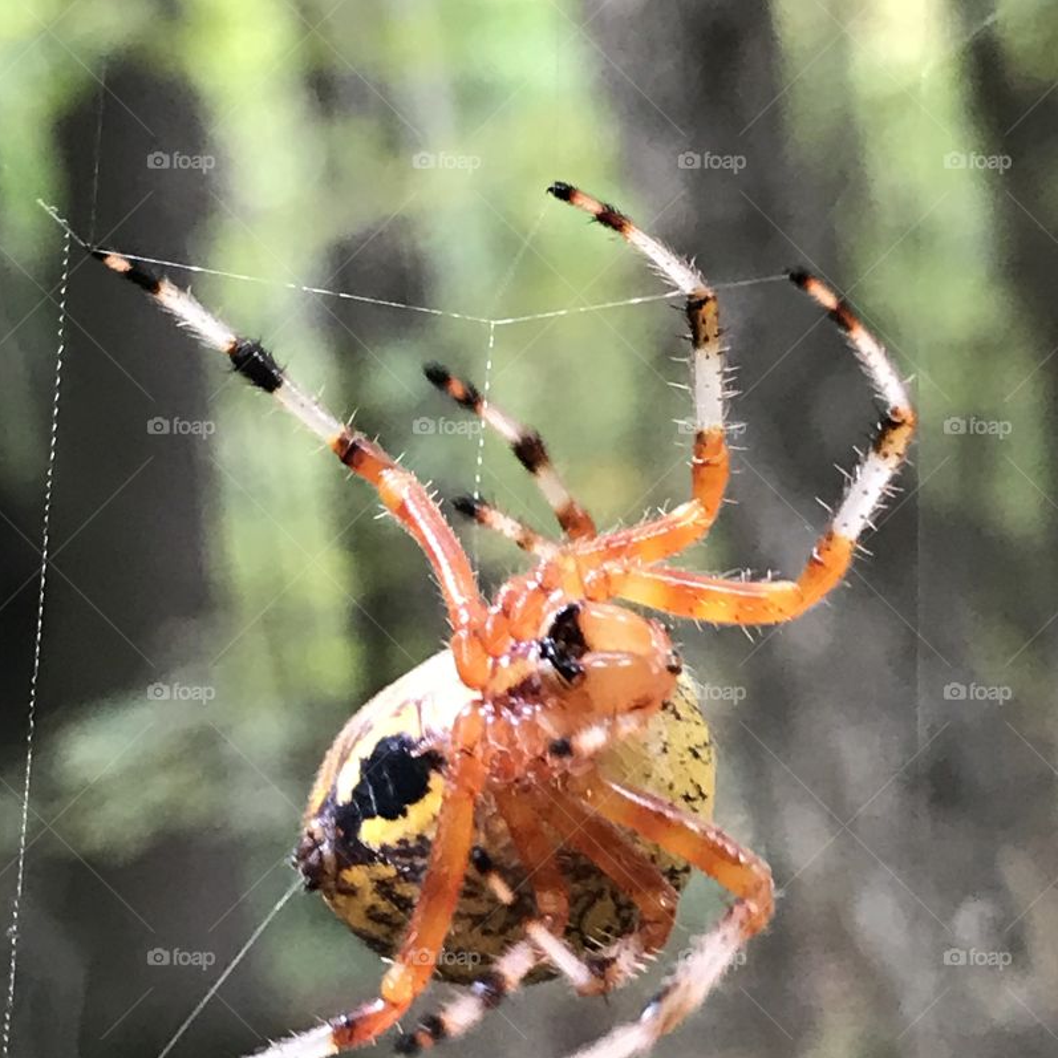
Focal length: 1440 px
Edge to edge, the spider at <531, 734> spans 0.024 meters.
